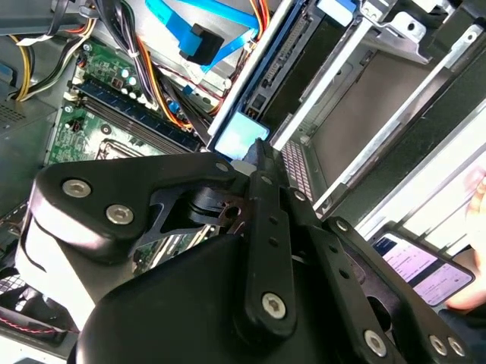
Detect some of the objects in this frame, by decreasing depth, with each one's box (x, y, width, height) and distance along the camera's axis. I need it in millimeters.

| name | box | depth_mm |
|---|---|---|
| green motherboard | [47, 103, 116, 62] | 340 |
| green motherboard | [80, 41, 61, 57] | 300 |
| yellow wire | [8, 35, 22, 65] | 297 |
| black cable bundle | [29, 39, 50, 54] | 289 |
| yellow wire | [139, 39, 52, 89] | 254 |
| blue flat cable | [200, 29, 57, 44] | 237 |
| blue flat cable | [146, 0, 56, 55] | 118 |

